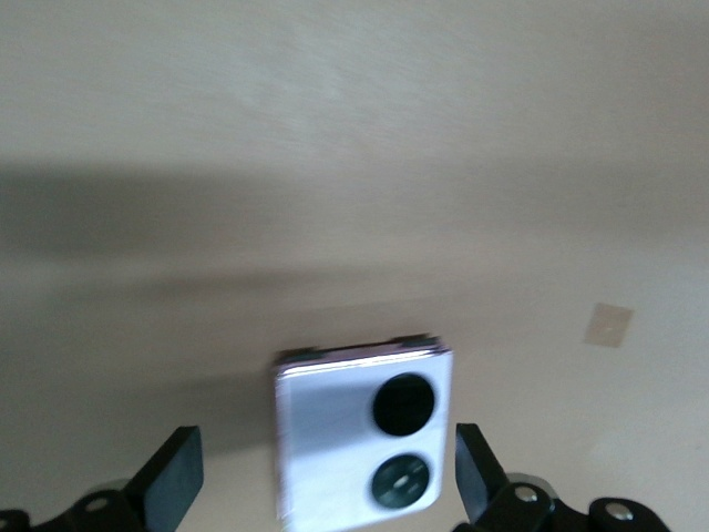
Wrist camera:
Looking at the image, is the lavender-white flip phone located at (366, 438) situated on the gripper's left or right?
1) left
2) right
2
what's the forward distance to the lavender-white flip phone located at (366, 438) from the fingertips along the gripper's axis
0.9 in
